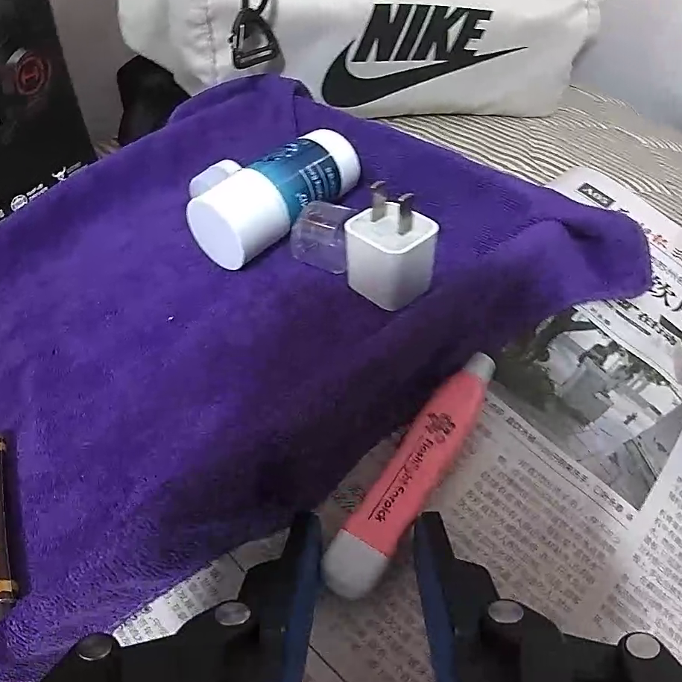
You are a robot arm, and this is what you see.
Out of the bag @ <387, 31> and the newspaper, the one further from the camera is the bag.
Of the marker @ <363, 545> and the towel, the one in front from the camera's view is the marker.
